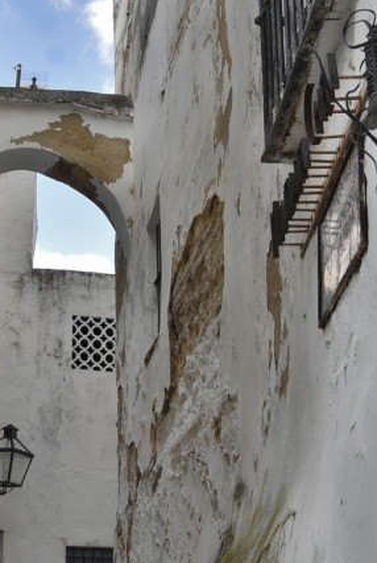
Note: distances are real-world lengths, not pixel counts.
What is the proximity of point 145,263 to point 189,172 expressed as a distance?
1.47 meters

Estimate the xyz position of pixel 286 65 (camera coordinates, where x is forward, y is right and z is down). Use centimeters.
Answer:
(396, 30, -67)

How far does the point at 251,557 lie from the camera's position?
4.31 metres

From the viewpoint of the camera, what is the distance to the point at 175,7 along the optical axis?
7.44 meters

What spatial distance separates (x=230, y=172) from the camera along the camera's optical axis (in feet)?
18.3

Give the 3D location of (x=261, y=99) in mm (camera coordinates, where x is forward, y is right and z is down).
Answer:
(4886, 280, -699)

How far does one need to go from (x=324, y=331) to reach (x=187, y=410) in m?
2.67

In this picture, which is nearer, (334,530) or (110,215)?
(334,530)

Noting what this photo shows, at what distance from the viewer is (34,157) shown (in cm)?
895

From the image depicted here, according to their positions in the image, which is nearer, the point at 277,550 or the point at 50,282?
the point at 277,550

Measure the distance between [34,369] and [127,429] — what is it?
429 cm

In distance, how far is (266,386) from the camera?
4.52 m

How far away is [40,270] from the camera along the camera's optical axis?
13098mm

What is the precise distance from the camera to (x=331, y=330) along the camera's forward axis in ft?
11.7

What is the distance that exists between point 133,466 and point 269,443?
3.71 m

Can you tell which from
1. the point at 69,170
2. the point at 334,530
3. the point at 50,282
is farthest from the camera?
the point at 50,282

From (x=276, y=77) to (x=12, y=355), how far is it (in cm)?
877

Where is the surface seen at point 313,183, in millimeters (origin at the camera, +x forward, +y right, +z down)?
(3744, 364, -287)

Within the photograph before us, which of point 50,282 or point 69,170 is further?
point 50,282

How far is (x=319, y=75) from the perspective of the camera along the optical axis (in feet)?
11.6

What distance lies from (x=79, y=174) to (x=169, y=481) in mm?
2974

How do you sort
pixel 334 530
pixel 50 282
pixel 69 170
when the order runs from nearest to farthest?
pixel 334 530, pixel 69 170, pixel 50 282

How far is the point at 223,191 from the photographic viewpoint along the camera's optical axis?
5754mm
